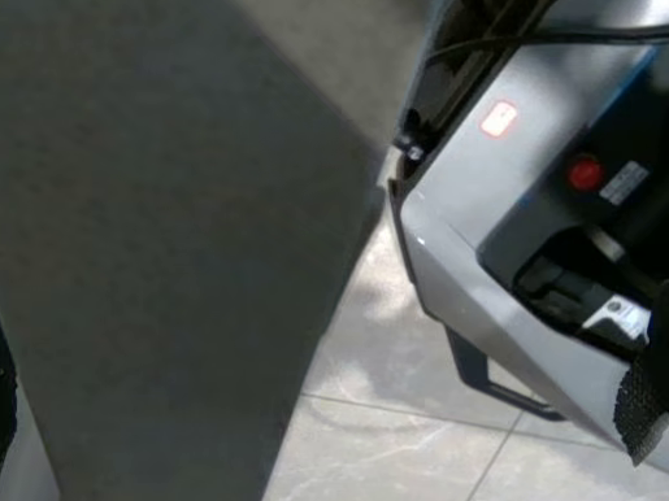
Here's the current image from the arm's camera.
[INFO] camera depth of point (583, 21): 67.8 cm
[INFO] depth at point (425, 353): 119.6 cm
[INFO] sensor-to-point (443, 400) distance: 124.4 cm
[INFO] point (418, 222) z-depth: 78.0 cm
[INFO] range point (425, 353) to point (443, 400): 9.5 cm
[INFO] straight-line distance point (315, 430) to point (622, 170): 69.6 cm
